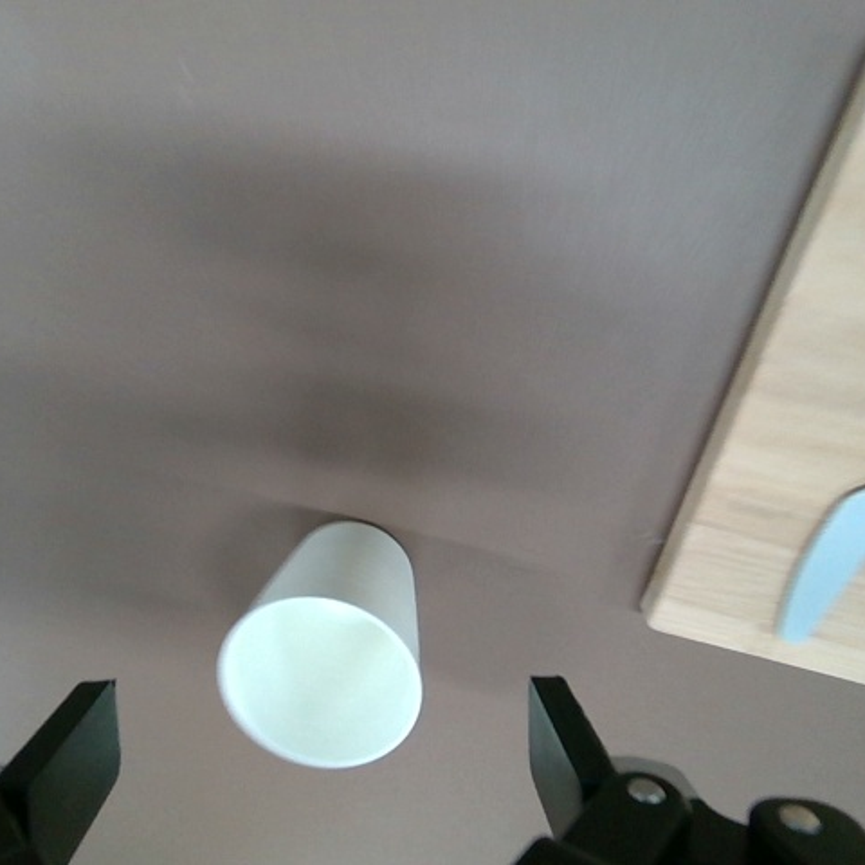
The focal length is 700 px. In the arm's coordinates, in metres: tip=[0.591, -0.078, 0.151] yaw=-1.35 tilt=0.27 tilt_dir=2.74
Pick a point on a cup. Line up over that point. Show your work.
Cup: at (321, 712)
Spot straight below the gripper: (395, 461)
Error right in the image ≈ -0.024 m
Error up in the image ≈ -0.087 m
Image right, in the arm's axes = (cos(yaw), sin(yaw)) = (cos(-1.35), sin(-1.35)) = (0.219, -0.976)
Image up, in the arm's axes = (-sin(yaw), cos(yaw)) = (0.976, 0.219)
Move = error right × image right + error up × image up = -0.024 × (0.219, -0.976) + (-0.087) × (0.976, 0.219) = (-0.090, 0.004) m
New position = tip + move = (0.591, -0.078) + (-0.090, 0.004) = (0.501, -0.074) m
Length of the move = √((-0.090)² + 0.004²) = 0.090 m
Lined up before moving (within 0.02 m)? 0.090 ≥ 0.02, so no
